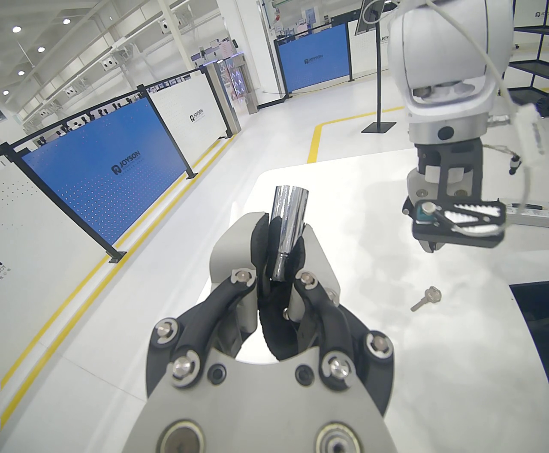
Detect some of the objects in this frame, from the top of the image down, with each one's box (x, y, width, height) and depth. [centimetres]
- white barrier panel: [348, 12, 43, 66], 377.0 cm
- black monitor stand: [362, 21, 34, 112], 222.5 cm
- blue barrier panel: [279, 24, 70, 68], 416.8 cm
- white barrier panel: [150, 73, 77, 93], 293.4 cm
- blue barrier panel: [23, 99, 163, 146], 192.4 cm
- metal key: [410, 286, 31, 26], 33.6 cm

